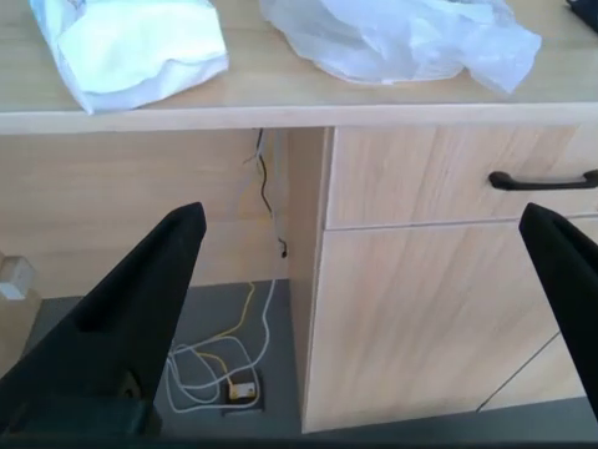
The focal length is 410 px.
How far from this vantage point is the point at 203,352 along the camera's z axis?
1190mm

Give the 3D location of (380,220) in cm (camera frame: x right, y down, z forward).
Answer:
(8.5, -0.5, 41.9)

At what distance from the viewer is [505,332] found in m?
0.676

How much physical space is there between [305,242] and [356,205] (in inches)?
6.65

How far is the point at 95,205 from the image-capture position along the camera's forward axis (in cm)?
103.3

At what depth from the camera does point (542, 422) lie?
0.983m

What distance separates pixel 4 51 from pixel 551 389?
1.204 metres

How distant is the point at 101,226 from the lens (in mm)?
1088

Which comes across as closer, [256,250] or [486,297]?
[486,297]

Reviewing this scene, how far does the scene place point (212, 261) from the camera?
48.63 inches

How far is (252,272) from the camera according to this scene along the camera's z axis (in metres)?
1.288

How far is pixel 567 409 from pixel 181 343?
1.062m

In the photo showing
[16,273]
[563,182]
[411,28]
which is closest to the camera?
[411,28]

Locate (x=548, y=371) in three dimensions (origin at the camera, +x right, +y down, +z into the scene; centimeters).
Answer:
(55.6, 32.6, 86.2)

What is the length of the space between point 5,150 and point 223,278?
63.3 centimetres

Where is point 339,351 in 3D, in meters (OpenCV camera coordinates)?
(0.066, 0.202, 0.651)

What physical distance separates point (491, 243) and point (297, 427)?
0.812 m

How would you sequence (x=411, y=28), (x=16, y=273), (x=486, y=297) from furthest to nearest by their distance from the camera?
(x=16, y=273), (x=486, y=297), (x=411, y=28)

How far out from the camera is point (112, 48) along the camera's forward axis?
0.281 m

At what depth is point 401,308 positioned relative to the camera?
569 millimetres

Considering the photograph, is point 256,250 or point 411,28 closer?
point 411,28

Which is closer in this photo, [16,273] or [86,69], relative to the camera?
[86,69]

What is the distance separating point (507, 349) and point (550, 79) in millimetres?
554
